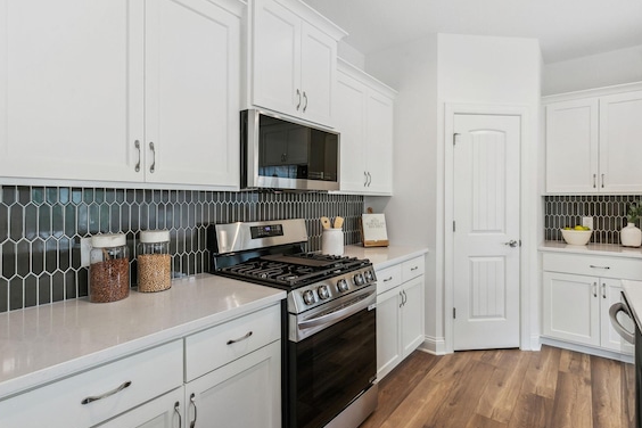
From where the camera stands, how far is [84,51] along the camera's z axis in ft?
3.99

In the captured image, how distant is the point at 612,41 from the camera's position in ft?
10.4

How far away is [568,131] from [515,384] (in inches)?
91.9

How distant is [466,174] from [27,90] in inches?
116

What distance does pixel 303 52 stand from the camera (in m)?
2.07

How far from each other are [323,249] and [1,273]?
1.75m

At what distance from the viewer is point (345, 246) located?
125 inches

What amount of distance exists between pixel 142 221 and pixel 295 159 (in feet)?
2.80

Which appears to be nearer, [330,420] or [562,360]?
[330,420]

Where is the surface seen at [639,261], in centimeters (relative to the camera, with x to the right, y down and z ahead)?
(249, 37, 282)

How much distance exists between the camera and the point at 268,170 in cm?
186

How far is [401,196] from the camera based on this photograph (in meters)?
3.27

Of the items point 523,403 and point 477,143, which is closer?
point 523,403

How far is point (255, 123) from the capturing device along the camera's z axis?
177 centimetres

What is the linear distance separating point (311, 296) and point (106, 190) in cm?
103

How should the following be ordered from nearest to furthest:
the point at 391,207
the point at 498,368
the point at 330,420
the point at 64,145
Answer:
the point at 64,145
the point at 330,420
the point at 498,368
the point at 391,207

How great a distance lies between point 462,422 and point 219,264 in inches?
66.5

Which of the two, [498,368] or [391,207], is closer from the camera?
[498,368]

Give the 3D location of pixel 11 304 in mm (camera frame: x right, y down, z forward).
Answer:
(-1138, 332, 1305)

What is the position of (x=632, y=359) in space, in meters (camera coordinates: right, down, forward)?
(2.49, 1.16, 2.90)

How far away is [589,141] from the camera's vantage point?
326cm

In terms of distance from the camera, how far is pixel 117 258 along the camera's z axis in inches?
57.3

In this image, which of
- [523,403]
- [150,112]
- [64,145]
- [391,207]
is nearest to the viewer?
[64,145]
